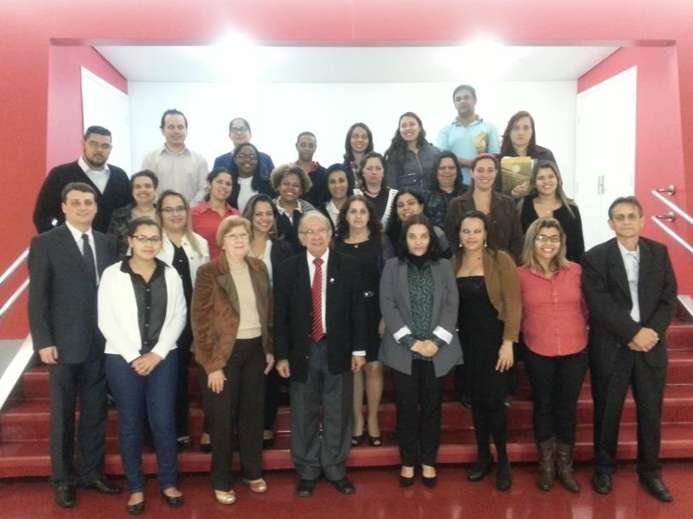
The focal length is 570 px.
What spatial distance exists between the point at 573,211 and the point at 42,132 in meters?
3.92

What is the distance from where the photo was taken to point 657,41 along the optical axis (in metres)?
4.66

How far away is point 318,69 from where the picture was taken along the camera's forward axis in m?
6.95

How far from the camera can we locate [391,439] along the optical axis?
3623mm

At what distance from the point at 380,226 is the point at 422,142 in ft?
3.89

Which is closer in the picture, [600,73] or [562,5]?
[562,5]

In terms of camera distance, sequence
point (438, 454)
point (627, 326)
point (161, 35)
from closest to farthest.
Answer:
point (627, 326), point (438, 454), point (161, 35)

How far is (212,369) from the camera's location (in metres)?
3.00

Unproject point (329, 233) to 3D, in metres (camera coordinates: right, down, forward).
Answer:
(-0.09, -0.14, 3.19)

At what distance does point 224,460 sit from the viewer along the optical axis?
3128 millimetres

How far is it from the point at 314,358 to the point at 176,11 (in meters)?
3.04

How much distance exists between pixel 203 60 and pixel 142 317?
443 cm

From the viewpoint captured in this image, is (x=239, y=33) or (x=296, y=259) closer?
(x=296, y=259)

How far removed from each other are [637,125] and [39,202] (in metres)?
5.20

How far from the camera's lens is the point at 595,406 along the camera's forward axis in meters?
3.20

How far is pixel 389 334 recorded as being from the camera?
3.22 m

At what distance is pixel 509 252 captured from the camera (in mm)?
3626

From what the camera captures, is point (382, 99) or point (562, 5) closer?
point (562, 5)

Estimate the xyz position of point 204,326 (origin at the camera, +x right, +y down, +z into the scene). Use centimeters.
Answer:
(-75, 35, 301)

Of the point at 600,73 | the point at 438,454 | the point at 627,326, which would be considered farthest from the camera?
the point at 600,73

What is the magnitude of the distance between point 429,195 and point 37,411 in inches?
117

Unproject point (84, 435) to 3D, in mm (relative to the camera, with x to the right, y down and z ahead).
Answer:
(-1454, 978, 3183)

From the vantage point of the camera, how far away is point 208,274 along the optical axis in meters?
3.02
